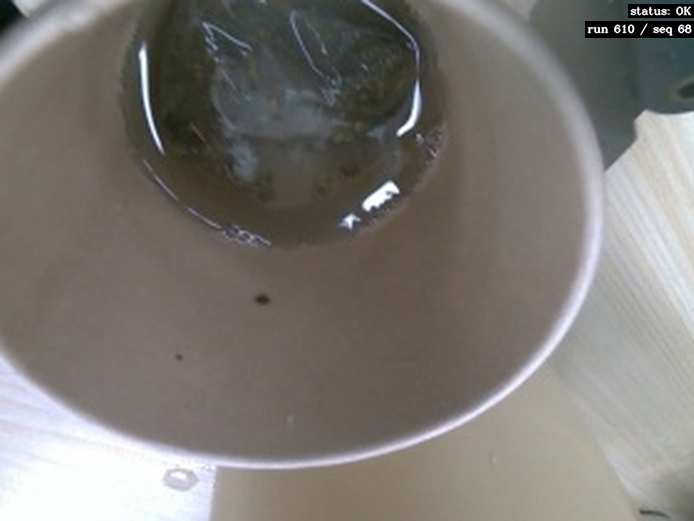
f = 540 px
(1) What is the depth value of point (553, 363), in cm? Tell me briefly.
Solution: 21 cm from the camera.
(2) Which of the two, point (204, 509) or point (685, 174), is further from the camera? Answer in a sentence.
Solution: It would be point (204, 509).
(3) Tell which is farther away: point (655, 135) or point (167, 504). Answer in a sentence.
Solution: Point (167, 504) sits farther back.
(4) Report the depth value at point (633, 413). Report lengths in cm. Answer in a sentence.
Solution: The depth is 24 cm.
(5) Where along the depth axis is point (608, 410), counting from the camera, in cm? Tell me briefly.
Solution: About 24 cm.
